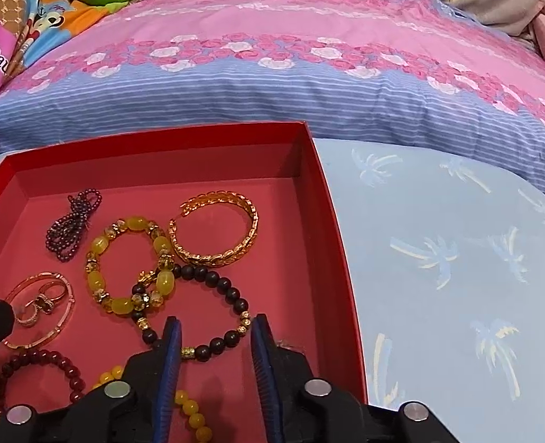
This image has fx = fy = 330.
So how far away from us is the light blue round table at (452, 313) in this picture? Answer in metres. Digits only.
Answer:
0.171
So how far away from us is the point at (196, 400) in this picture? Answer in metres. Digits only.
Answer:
0.136
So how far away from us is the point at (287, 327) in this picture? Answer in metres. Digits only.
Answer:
0.165
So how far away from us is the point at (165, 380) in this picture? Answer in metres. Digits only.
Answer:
0.075
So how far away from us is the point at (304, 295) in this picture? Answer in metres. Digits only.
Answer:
0.178
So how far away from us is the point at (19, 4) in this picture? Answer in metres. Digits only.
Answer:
0.353
